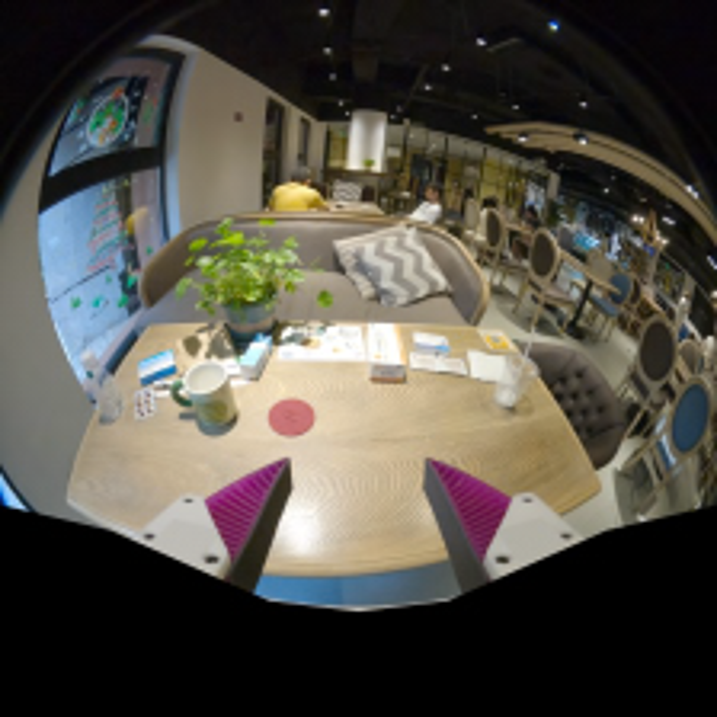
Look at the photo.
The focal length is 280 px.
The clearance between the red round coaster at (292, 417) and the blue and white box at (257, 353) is 8.7 cm.
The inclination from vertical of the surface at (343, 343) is 88°.
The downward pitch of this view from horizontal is 39°.
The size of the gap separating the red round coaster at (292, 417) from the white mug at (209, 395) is 6.1 cm.
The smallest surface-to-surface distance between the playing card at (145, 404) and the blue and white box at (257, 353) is 21.4 cm.
